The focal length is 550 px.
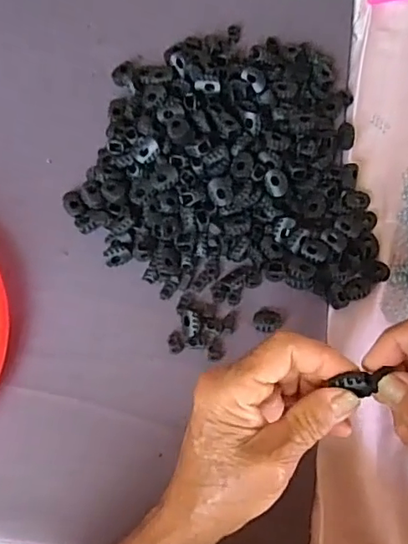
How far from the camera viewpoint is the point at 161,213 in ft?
1.426

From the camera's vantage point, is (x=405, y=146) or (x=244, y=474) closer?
(x=244, y=474)

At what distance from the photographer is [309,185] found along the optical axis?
1.466 feet

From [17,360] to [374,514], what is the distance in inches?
11.49

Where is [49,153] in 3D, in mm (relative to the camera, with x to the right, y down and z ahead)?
(-131, -101, 507)

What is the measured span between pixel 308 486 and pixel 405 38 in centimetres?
40.1

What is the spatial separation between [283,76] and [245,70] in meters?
0.033

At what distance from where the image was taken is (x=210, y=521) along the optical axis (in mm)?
250

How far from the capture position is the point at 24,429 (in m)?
0.421

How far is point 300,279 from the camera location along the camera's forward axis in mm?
425

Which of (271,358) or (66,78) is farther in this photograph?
(66,78)

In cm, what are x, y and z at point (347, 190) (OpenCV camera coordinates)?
(11.8, -6.7, 45.0)

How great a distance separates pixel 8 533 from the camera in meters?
0.405

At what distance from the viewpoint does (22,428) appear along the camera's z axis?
42.1 centimetres

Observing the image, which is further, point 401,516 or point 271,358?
point 401,516

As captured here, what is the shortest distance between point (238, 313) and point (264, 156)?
5.00 inches

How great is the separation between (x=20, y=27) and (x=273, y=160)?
0.869 feet

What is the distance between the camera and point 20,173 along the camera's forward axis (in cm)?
50.8

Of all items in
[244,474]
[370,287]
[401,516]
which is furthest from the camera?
[370,287]

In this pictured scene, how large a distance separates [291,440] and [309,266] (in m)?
0.197

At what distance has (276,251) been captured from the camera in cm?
43.2

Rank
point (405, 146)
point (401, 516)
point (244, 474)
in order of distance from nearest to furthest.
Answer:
point (244, 474), point (401, 516), point (405, 146)

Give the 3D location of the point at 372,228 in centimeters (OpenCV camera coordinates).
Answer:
(13.9, -3.6, 44.9)
